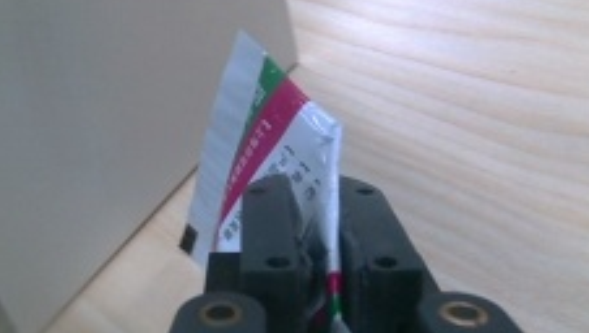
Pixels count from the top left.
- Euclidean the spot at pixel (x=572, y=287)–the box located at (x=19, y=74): 13.4 centimeters
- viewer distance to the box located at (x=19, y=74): 11.8 centimeters
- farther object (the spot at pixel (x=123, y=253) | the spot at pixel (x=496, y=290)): the spot at pixel (x=123, y=253)
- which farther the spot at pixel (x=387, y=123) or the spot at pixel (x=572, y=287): the spot at pixel (x=387, y=123)
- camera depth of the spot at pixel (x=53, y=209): 13.9 centimeters
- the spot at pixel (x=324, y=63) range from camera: 19.9 centimeters
